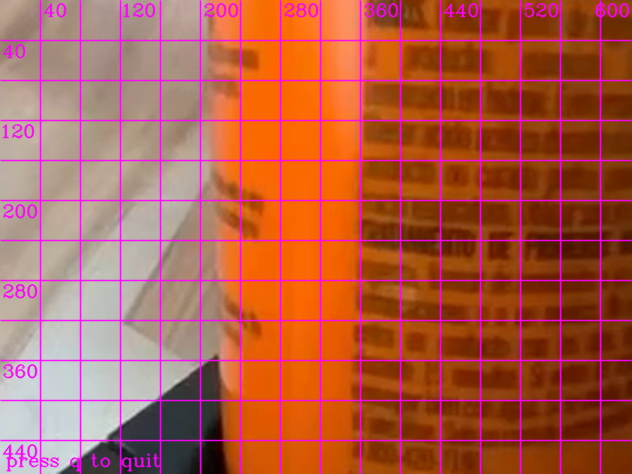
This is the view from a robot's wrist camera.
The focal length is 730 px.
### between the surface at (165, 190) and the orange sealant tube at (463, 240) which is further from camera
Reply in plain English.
The surface at (165, 190), by depth.

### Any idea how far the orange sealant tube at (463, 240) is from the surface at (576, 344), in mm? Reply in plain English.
It comes to 14 millimetres.

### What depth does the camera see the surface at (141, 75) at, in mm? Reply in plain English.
The depth is 91 millimetres.

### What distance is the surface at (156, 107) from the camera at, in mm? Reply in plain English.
That's 92 millimetres.

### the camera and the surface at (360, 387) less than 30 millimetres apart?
No.

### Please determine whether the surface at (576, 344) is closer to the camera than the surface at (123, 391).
Yes.

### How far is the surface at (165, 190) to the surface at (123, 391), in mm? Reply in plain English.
Just about 31 millimetres.

